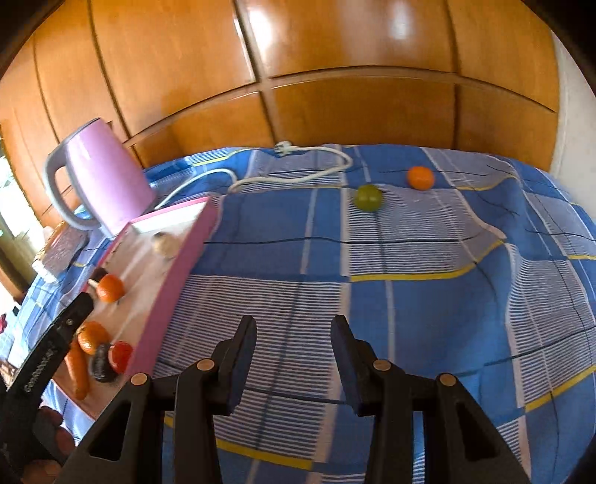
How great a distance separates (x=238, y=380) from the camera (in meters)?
0.08

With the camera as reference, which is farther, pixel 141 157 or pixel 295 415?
pixel 141 157

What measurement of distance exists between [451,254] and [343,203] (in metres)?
0.14

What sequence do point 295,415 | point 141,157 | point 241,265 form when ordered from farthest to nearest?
point 141,157, point 241,265, point 295,415

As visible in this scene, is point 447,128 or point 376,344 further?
point 447,128

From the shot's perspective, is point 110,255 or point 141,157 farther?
point 141,157

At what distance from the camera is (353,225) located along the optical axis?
0.25 m

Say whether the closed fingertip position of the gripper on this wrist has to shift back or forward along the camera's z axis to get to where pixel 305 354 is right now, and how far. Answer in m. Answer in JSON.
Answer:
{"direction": "forward", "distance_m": 0.027}

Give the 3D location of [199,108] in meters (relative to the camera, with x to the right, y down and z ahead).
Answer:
(-0.201, -0.321, 0.382)

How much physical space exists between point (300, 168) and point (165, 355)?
31.8 centimetres

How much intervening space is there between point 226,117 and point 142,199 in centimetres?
23.7

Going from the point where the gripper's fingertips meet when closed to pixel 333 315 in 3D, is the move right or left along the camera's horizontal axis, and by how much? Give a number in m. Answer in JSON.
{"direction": "right", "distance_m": 0.031}

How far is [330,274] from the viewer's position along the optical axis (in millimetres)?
207

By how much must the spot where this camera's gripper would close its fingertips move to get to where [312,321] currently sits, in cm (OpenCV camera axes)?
(1.4, 1.3, 4.7)

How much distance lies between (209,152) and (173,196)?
0.429 feet

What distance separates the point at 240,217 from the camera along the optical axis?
291mm

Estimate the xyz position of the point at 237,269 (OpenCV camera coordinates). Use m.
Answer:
(-0.058, 0.011, 0.232)

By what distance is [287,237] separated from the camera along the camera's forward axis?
252mm

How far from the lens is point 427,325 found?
0.15m

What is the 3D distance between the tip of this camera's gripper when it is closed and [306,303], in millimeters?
62

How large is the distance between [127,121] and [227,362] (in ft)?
2.09

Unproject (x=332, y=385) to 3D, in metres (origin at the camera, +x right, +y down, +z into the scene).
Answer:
(0.026, 0.085, 0.136)

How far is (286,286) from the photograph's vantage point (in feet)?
0.68

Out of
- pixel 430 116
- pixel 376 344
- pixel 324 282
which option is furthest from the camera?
pixel 430 116

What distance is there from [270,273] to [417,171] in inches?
9.19

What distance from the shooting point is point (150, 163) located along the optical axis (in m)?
0.48

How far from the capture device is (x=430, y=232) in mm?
216
